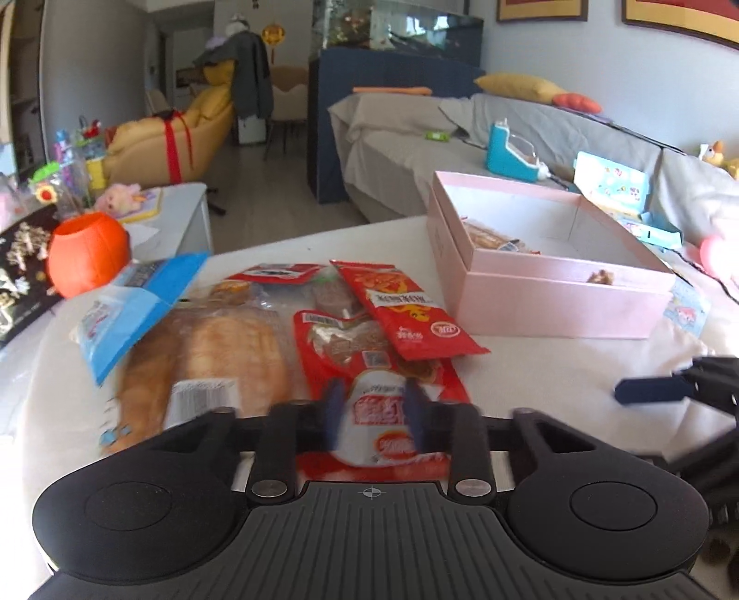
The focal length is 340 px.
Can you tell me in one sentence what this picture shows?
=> A black gripper faces a white table holding packaged food and an open box, with a covered sofa and a yellow chair in the living room behind.
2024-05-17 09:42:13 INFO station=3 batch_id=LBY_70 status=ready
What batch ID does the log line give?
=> The batch ID in the log line is LBY_70.
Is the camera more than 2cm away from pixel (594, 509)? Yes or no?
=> yes
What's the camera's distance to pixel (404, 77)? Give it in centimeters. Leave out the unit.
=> 154.5
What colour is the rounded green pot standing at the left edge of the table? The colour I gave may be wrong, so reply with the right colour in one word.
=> Orange
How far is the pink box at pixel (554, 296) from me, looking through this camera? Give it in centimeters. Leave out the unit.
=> 21.9
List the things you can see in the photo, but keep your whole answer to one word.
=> Snacks
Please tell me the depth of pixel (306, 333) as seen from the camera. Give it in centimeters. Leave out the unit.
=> 20.3
